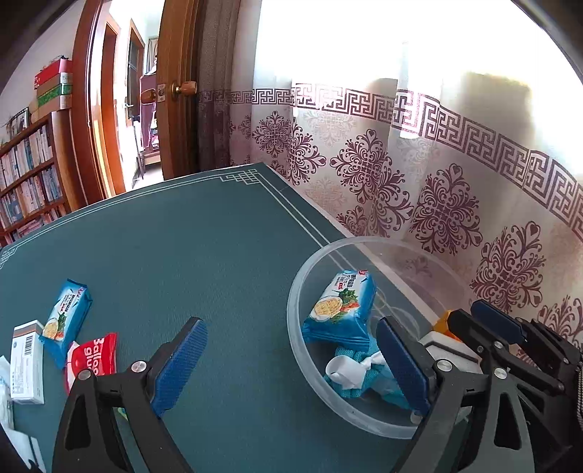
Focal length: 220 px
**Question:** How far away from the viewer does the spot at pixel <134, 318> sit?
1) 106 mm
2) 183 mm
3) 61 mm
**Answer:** 2

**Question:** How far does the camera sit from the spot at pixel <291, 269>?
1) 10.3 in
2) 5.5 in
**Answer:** 1

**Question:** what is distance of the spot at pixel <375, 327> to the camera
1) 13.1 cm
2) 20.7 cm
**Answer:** 2

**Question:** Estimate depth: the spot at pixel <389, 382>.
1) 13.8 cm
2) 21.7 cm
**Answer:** 1

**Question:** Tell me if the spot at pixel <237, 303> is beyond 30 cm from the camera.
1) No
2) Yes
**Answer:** 1

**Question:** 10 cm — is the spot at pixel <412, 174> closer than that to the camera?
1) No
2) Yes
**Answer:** 1

